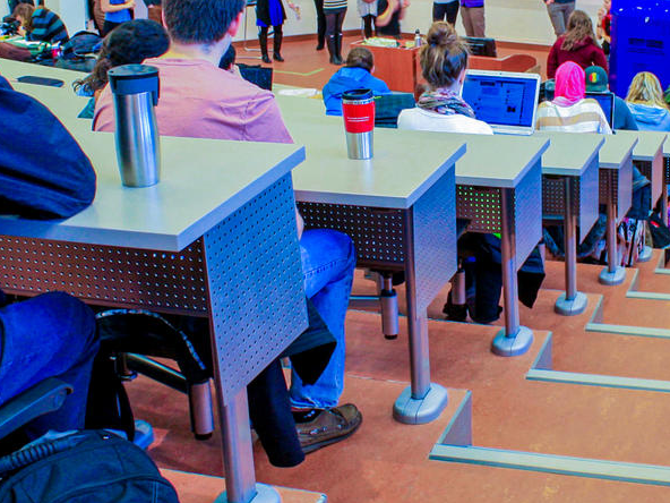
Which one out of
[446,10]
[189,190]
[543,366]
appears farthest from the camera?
[446,10]

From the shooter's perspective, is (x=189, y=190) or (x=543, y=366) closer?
(x=189, y=190)

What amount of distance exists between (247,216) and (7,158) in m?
0.56

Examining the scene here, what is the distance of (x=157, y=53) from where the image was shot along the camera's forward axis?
4075mm

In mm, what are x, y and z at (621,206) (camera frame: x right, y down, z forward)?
(1407, -217, 5437)

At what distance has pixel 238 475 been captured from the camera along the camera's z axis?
2.40 m

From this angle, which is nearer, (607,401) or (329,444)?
(329,444)

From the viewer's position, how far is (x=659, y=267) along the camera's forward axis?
21.8ft

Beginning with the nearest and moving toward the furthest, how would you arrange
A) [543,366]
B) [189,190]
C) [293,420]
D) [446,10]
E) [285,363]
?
[189,190] → [293,420] → [285,363] → [543,366] → [446,10]

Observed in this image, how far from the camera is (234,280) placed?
2344 millimetres

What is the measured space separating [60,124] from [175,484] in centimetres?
91

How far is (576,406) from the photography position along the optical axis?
11.8 ft

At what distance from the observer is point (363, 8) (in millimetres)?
12878

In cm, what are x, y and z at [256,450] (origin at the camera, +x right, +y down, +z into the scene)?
(-20, 51, 303)

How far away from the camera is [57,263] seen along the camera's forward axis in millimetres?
2478

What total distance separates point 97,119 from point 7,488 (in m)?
1.30

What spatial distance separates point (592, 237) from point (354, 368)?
6.96ft

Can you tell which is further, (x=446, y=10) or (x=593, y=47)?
(x=446, y=10)

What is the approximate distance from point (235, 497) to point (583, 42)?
616 cm

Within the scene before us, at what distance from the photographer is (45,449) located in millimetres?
1994

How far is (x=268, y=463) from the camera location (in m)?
2.98

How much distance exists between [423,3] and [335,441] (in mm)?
11193

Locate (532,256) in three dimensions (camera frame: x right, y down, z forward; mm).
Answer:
(794, 21, 4501)
